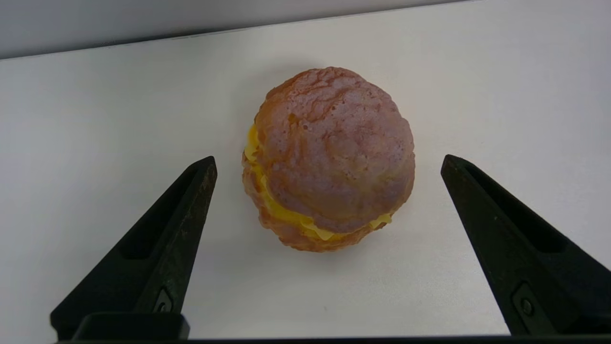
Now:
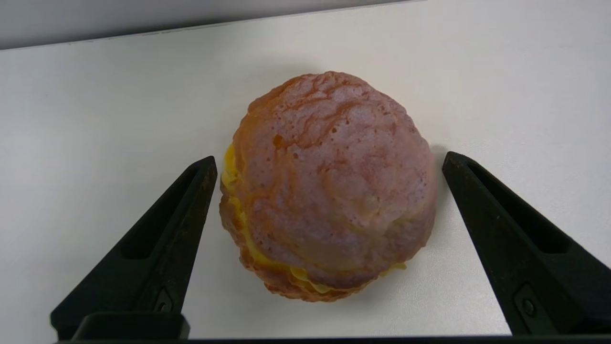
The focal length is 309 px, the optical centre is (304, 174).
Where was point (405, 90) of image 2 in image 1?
[392, 85]
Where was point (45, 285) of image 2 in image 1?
[84, 251]
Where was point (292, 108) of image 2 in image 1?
[302, 93]
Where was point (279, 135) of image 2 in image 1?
[292, 113]
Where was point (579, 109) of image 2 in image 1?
[533, 100]
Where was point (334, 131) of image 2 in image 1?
[333, 108]
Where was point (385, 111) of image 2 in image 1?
[373, 95]
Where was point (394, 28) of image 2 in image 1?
[383, 33]
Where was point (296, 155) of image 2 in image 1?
[305, 127]
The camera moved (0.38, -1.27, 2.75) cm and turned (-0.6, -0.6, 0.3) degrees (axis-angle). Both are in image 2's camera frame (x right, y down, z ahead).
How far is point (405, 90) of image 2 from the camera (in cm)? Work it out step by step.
Same point in image 1: (392, 85)
Lens distortion: small
Corrected for the turn = (392, 85) rotated by (0.6, 0.6, -0.3) degrees = (395, 81)
Disparity in x = 395 − 405 = -10 px
Pixels from centre = 395 − 304 = 91 px
Depth = (focal length × move right − pixels from centre × move ahead) / disparity = (309 × 0.38 − 91 × 2.75) / (-10) = (117.42 − 250.25) / (-10) = -132.83 / (-10) = 13.3 cm
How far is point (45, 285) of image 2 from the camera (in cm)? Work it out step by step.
Same point in image 1: (84, 251)
Lens distortion: small
Corrected for the turn = (84, 251) rotated by (0.6, 0.6, -0.3) degrees = (90, 248)
Disparity in x = 90 − 45 = 45 px
Pixels from centre = 90 − 304 = -214 px
Depth = (focal length × move right − pixels from centre × move ahead) / disparity = (309 × 0.38 − (-214) × 2.75) / 45 = (117.42 − (-588.5)) / 45 = 705.92 / 45 = 15.7 cm
